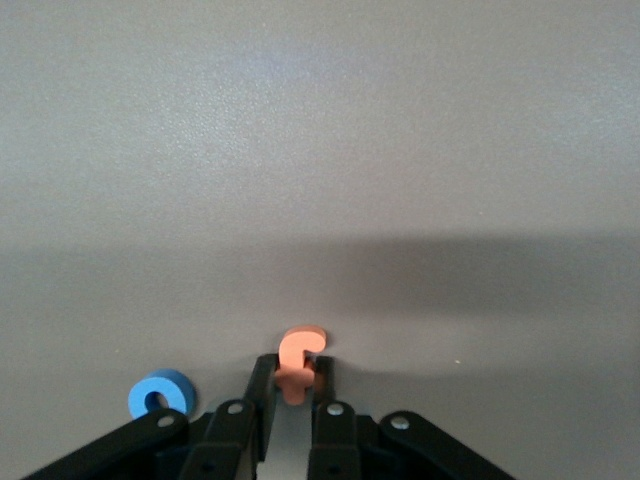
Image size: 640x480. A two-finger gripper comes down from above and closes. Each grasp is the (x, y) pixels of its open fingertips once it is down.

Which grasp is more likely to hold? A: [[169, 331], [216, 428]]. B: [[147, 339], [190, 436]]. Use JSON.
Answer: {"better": "B", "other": "slips"}

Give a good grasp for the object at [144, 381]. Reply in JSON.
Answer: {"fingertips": [[147, 327], [164, 446]]}

